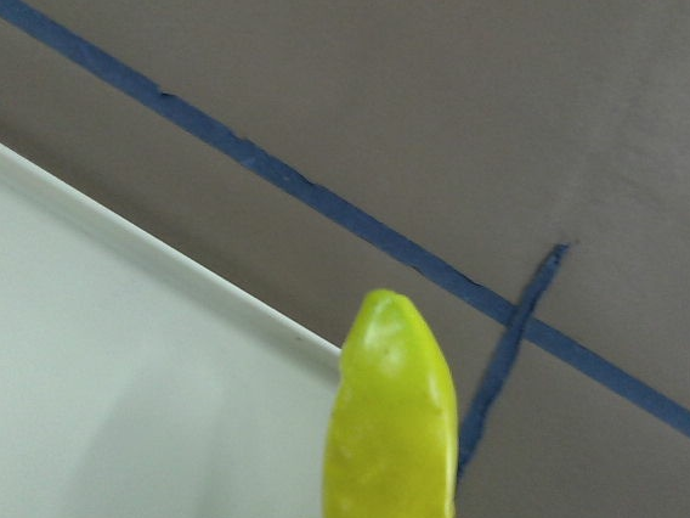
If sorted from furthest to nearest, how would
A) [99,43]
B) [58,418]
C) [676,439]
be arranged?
[676,439] > [99,43] > [58,418]

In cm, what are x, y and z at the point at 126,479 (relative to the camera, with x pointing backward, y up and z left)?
(-19.6, -7.6, 7.5)

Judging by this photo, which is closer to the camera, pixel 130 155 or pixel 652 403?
pixel 130 155

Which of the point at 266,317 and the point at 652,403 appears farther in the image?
the point at 652,403

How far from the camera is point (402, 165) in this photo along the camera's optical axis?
0.231 meters

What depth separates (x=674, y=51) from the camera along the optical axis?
10.33 inches

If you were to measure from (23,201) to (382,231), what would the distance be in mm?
132

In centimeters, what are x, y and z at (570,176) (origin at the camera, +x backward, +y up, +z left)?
(-24.4, 3.6, -9.8)

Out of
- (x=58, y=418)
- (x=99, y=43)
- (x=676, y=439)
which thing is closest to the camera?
(x=58, y=418)

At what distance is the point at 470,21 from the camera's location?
0.245 m

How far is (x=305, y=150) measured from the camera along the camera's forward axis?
225mm

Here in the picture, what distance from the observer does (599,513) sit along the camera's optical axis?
0.226 m

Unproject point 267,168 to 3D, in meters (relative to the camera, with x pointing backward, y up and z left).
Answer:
(-0.222, 0.036, 0.030)

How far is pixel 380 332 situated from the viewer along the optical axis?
15.0 centimetres

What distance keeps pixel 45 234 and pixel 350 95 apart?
0.127 meters

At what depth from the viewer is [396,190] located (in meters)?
0.229

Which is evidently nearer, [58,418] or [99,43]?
[58,418]

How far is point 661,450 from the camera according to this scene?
235mm

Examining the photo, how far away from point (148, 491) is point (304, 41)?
0.592 feet

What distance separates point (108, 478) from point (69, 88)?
0.467 ft

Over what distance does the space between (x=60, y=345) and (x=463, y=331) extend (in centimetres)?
15.0

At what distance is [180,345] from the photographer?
0.673 ft

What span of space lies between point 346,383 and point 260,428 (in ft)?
0.235
